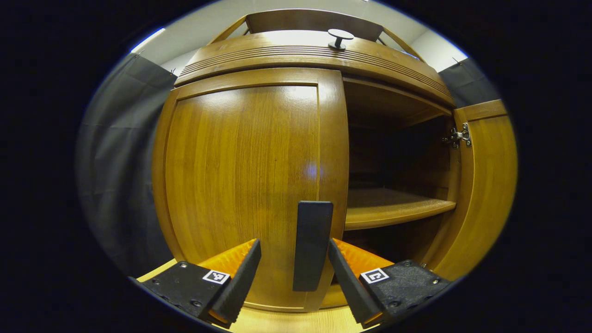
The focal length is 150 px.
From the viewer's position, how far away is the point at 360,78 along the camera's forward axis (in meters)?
0.16

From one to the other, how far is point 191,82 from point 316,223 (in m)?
0.29

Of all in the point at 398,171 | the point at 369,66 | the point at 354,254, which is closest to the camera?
the point at 354,254

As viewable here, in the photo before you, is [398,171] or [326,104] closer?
[326,104]

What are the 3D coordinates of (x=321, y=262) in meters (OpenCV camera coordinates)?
(0.024, 0.097, 0.109)

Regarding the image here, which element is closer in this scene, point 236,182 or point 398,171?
point 236,182

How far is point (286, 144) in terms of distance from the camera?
0.15 meters

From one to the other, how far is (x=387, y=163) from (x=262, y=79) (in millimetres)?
483

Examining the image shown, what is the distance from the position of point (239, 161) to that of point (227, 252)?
0.347 feet

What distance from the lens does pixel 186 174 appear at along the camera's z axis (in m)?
0.15

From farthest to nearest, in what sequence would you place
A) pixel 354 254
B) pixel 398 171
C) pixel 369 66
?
pixel 398 171, pixel 369 66, pixel 354 254

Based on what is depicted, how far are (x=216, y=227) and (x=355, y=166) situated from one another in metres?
0.44

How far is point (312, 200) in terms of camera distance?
0.15 metres

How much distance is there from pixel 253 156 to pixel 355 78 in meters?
0.19

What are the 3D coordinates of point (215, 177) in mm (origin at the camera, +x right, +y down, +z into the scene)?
(-91, 11, 150)

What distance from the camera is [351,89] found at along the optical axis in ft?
0.62

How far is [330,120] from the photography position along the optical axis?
0.488ft

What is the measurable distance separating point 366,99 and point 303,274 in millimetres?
309

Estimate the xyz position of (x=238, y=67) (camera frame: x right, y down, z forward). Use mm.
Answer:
(-81, -163, 150)

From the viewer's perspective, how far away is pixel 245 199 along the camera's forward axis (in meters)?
0.15

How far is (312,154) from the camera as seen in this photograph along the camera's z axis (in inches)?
5.89

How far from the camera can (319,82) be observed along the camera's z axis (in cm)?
14.9
